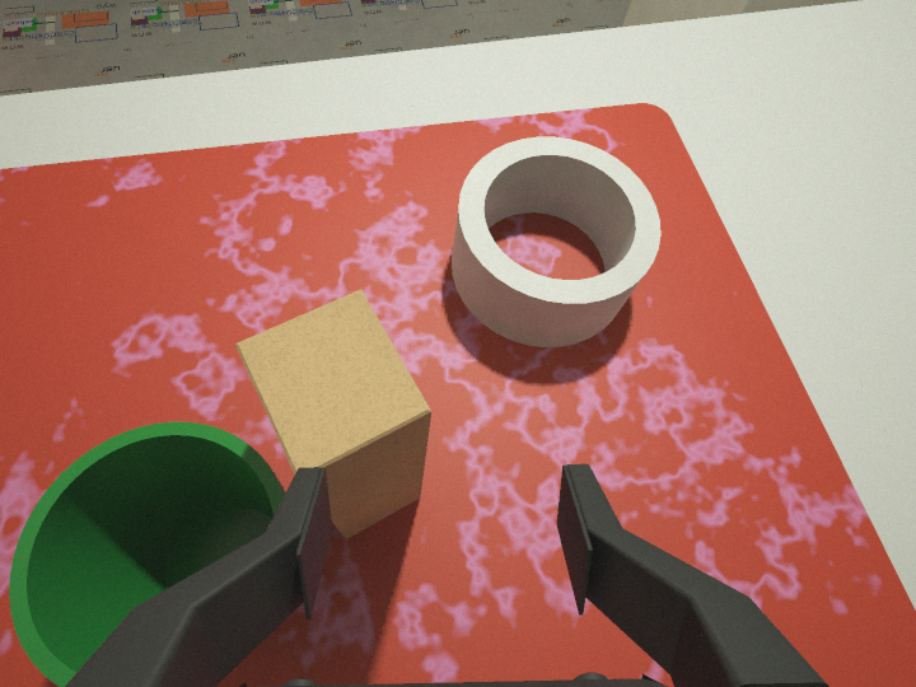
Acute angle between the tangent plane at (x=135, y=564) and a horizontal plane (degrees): 81
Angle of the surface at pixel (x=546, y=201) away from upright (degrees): 0
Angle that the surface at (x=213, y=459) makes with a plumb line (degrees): 6
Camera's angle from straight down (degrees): 25
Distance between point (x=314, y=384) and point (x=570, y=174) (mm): 214
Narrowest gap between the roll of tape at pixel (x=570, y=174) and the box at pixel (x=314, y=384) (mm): 76
